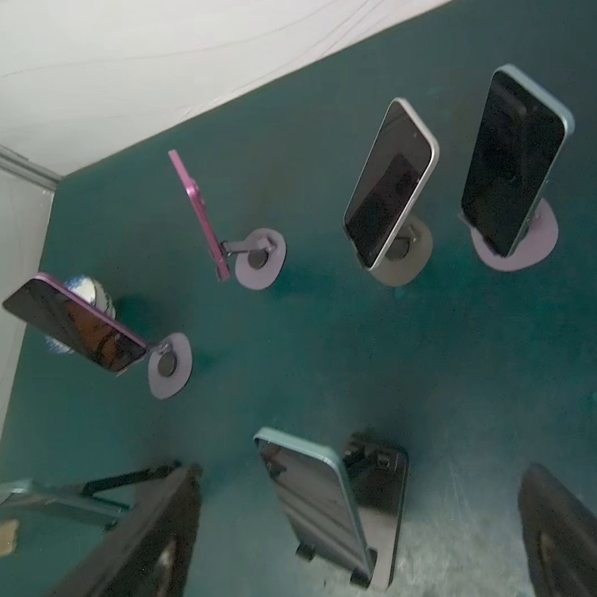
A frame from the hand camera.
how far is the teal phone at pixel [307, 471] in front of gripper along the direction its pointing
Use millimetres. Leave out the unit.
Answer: 118
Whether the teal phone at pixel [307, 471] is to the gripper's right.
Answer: no
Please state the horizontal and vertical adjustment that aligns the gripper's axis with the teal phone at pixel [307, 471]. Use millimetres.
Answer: left 33, then down 147
